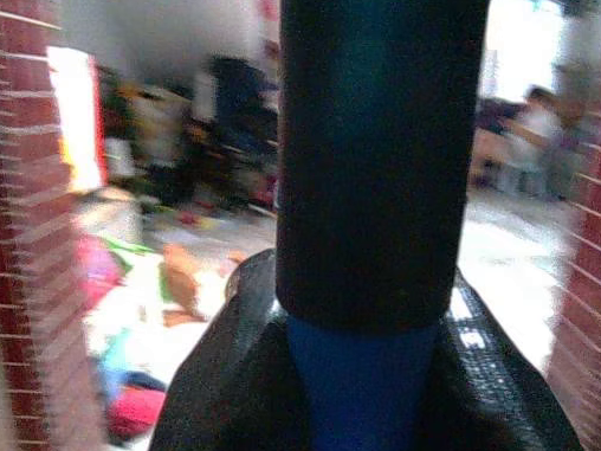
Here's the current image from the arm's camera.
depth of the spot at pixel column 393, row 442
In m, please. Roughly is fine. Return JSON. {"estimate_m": 0.06}
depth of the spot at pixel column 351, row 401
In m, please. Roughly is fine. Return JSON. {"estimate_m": 0.06}
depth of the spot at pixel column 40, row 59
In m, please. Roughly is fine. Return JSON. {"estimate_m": 0.75}
